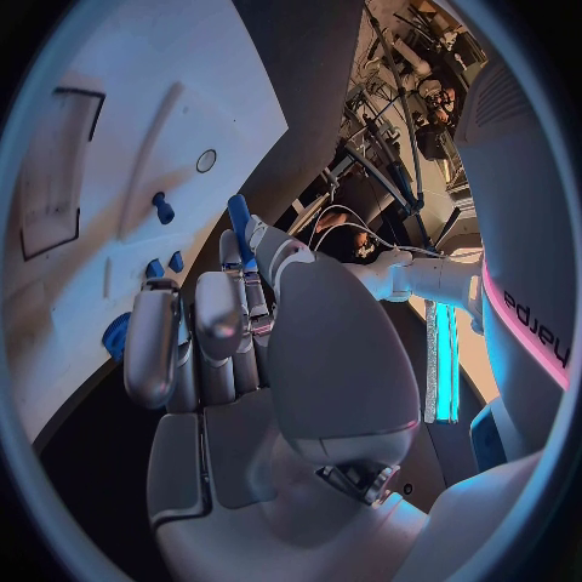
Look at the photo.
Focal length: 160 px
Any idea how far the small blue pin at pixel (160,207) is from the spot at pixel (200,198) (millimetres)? 63 mm
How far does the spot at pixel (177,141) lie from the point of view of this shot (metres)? 0.082 m
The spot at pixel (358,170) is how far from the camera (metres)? 1.246 m
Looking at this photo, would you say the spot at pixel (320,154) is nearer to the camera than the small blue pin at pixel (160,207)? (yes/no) no
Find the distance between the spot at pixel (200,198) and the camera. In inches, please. 6.2 in
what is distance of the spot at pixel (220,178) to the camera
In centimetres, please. 16.1 cm
